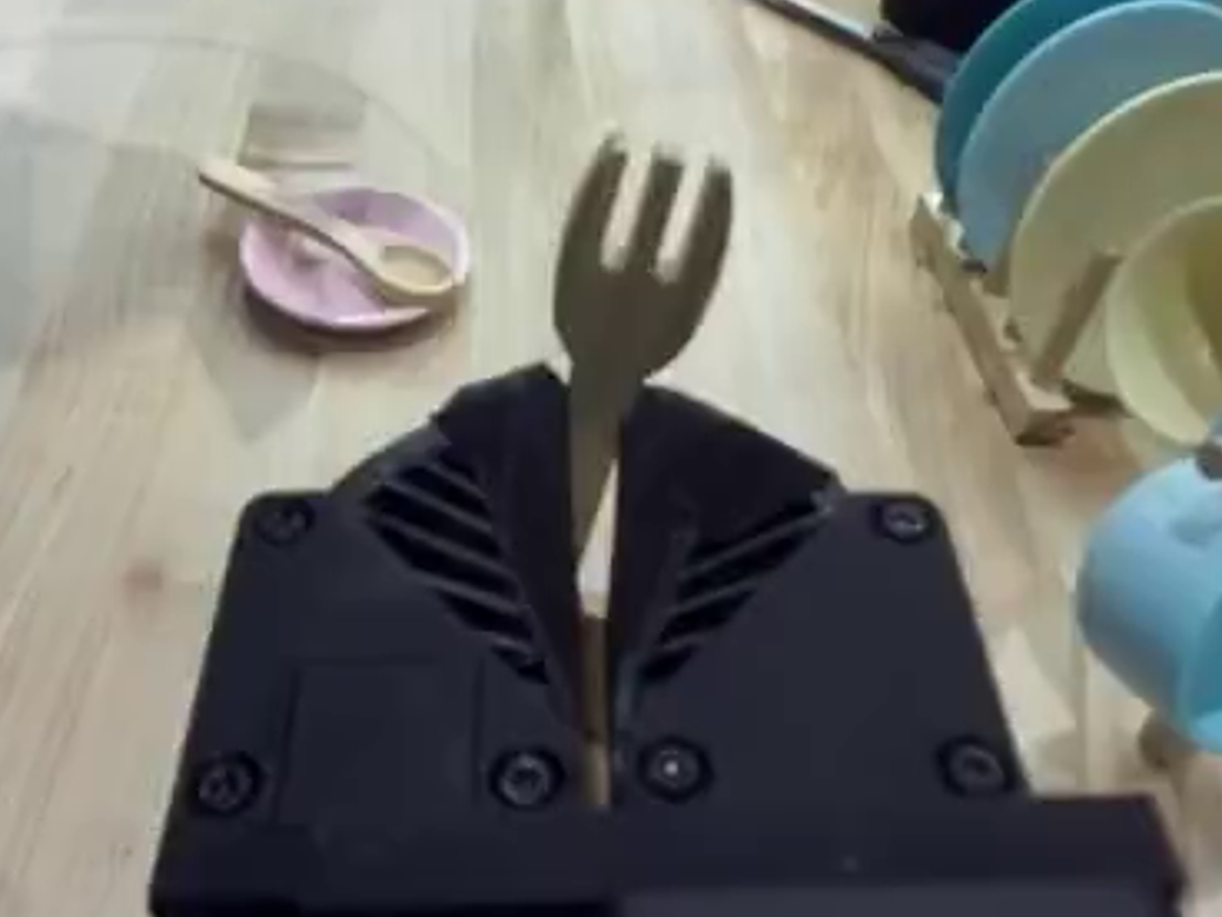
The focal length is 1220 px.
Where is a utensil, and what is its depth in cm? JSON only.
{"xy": [914, 58], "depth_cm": 59.9}
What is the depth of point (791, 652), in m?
0.13
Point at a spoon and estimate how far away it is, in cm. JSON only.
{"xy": [406, 270], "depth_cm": 43.7}
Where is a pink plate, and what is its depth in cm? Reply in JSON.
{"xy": [300, 277], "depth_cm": 42.6}
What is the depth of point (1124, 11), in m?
0.38
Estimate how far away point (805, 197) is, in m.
0.52
